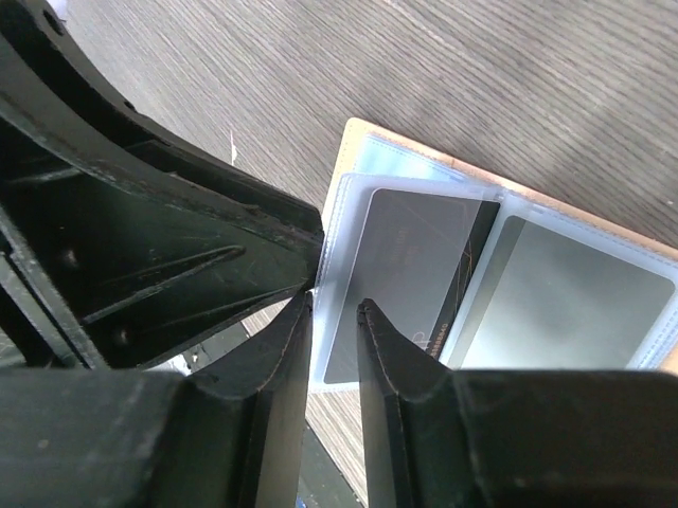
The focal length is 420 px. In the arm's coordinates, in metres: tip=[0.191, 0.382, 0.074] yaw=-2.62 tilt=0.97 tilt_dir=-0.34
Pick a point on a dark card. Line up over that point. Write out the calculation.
Dark card: at (408, 265)
Where the gripper would land: (332, 303)
Offset right in the image: about 0.019 m
Offset up in the image: about 0.015 m
Image right, in the arm's axes = (cos(yaw), sin(yaw)) = (cos(-2.62), sin(-2.62)) = (-0.867, -0.498)
Image up, in the arm's axes = (-sin(yaw), cos(yaw)) = (0.498, -0.867)
Move = offset right * image right + offset up * image up = 0.019 * (-0.867, -0.498) + 0.015 * (0.498, -0.867) = (-0.009, -0.022) m
Target = tip + move = (0.191, 0.382) + (-0.009, -0.022) = (0.182, 0.360) m
Length of the move = sqrt((-0.009)^2 + (-0.022)^2) = 0.024 m
Lined up to begin with (within 0.02 m)? 0.024 >= 0.02, so no
